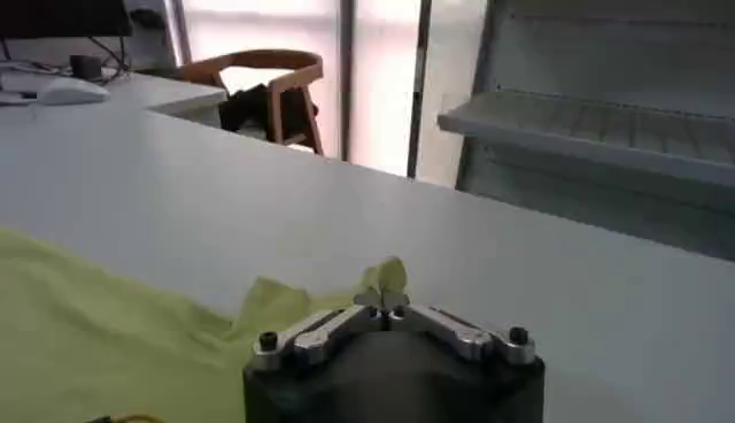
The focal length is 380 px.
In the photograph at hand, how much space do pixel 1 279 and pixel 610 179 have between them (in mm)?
1277

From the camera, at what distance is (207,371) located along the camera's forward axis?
0.204 metres

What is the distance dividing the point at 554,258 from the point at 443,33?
1.241 metres

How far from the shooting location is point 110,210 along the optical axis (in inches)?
13.90

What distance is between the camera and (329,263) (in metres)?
0.292

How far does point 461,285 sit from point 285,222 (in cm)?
16.5

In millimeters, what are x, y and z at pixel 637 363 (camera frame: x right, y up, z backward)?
(153, -83, -217)

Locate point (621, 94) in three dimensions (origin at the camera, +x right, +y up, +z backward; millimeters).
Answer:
(683, 338, -1030)

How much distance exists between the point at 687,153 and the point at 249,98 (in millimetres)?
1392

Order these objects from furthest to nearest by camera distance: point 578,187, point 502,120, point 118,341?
1. point 578,187
2. point 502,120
3. point 118,341

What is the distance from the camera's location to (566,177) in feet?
3.816

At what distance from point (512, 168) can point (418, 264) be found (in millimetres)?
1059

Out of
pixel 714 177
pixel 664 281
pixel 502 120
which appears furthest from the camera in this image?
pixel 502 120

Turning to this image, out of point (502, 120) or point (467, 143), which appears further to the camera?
point (467, 143)

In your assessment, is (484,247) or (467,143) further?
(467,143)

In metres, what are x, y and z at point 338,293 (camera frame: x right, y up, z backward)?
(-0.023, -0.051, -0.261)

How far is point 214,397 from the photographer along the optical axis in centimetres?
19.1

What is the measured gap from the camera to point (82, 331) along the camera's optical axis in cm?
22.5

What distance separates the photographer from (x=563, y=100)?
3.542 feet

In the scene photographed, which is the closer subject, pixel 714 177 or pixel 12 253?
pixel 12 253

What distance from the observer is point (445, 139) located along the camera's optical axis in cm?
143.8

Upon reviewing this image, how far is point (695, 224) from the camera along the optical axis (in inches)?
40.75

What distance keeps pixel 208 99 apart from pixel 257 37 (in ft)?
4.468
